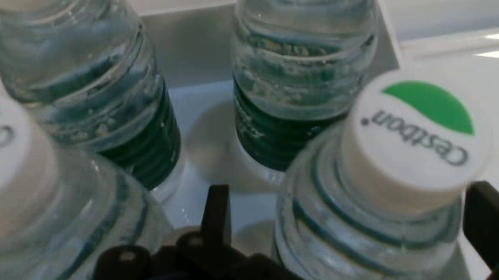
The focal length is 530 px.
Operator: Using column numbers that increase to the right, is the column of the bottle at <74, 51> the bigger number compared with the white-and-green Cestbon cap at <415, 146>?
Robot: no
Operator: Compared with the white-and-green Cestbon cap at <415, 146>, does the bottle at <74, 51> need the focus ring turned more toward infinity?
Robot: yes
Operator: To touch the bottle at <74, 51>, would the camera have to travel farther than the white-and-green Cestbon cap at <415, 146> is from it?
Robot: yes
Operator: If a caption for this image read 'the bottle at <74, 51> is on the right, the white-and-green Cestbon cap at <415, 146> is on the left', would the caption contain an error?
Robot: yes
